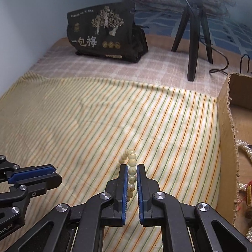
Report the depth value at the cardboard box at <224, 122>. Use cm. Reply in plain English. Roughly 14.4 cm.
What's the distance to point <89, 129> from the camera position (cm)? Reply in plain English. Depth: 21.7 cm.
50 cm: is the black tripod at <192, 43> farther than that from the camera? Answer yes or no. no
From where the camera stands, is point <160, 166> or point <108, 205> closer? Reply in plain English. Pretty sure it's point <108, 205>.
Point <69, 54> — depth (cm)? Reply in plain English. That's 40.4 cm.
